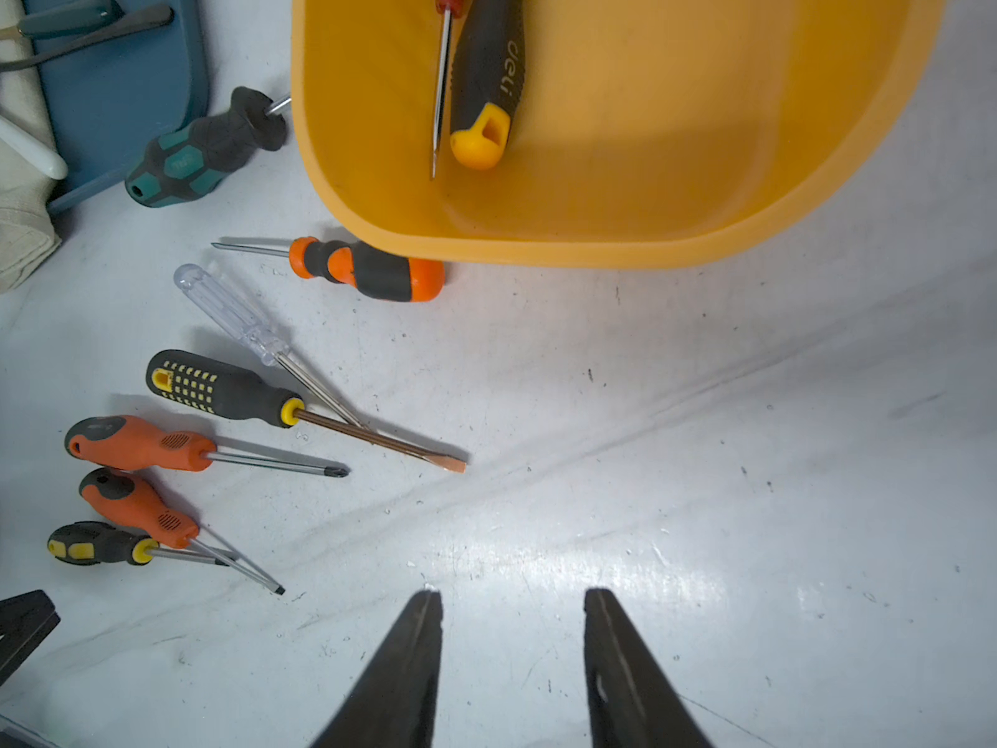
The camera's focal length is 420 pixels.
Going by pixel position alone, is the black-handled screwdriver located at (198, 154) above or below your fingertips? above
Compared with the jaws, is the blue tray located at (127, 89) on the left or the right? left
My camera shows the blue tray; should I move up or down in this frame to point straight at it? up
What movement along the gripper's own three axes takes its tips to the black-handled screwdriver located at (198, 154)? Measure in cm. 15.9 cm to the left, 8.6 cm up and 17.0 cm forward
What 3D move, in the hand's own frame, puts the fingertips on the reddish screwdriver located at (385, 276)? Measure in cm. 5.4 cm to the left, 4.4 cm up and 11.1 cm forward
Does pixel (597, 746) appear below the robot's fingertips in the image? yes
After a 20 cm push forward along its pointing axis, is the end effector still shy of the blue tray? yes
